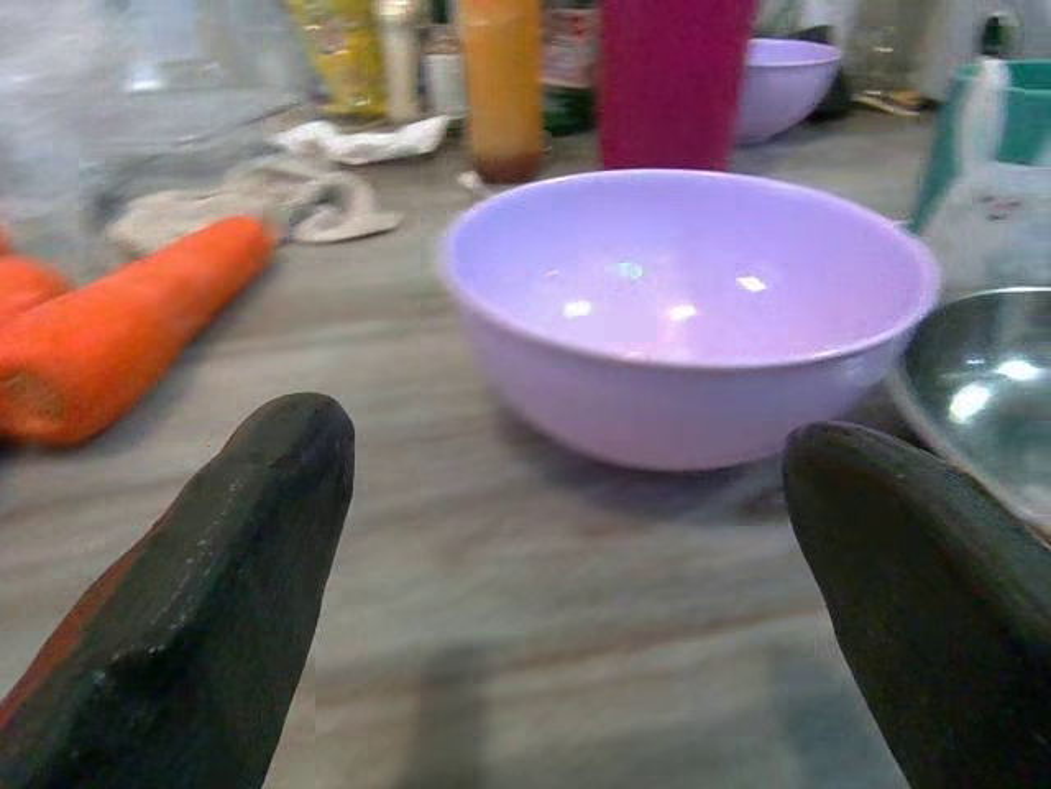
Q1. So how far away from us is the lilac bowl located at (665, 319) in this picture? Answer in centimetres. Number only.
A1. 24.6

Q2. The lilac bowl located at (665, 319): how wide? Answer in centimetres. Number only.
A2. 11.0

